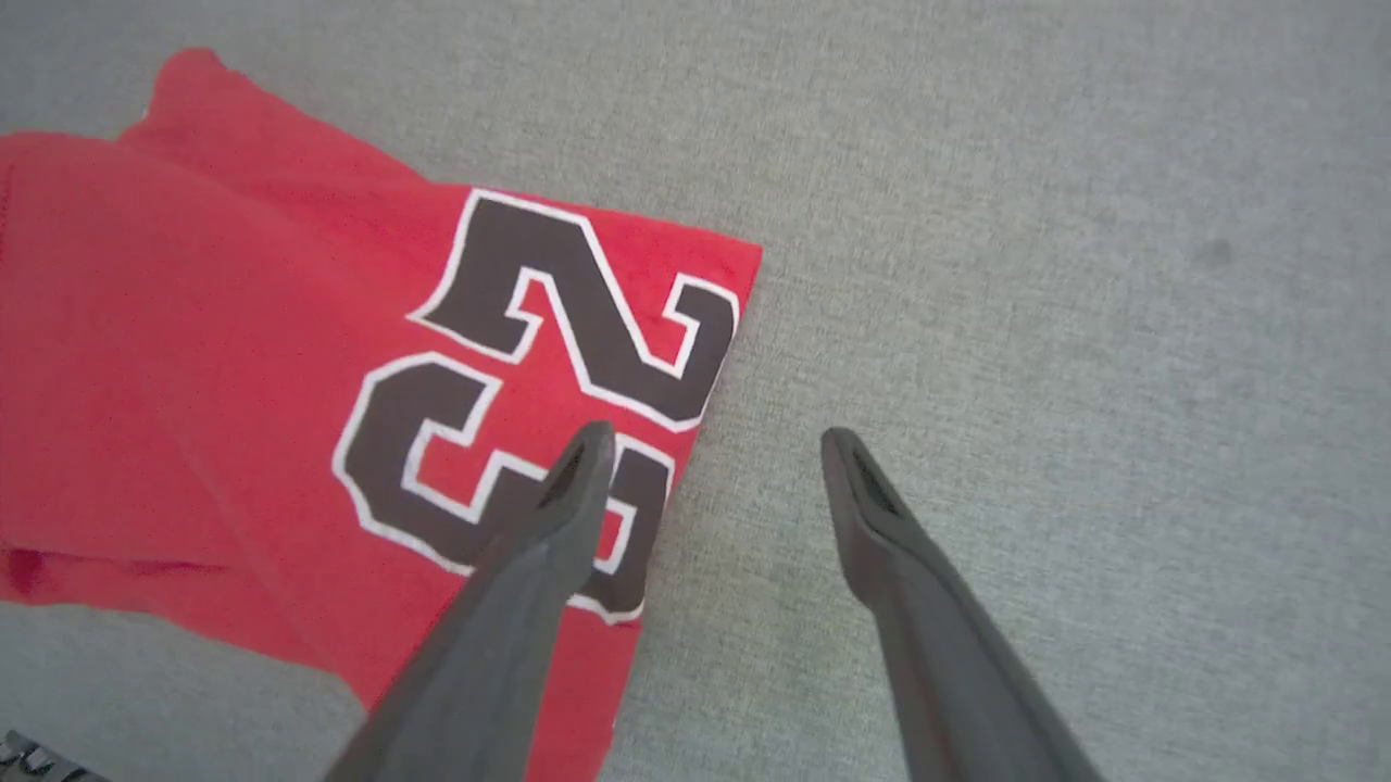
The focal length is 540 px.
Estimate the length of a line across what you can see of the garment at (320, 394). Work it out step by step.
Physical size ≈ 14.8 cm
Edge pixels: (234, 644), (401, 164)
Size in the image = √((401 − 234)² + (644 − 164)²) = 508 px
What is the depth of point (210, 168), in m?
0.160
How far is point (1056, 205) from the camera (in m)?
0.155
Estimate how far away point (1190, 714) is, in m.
0.133
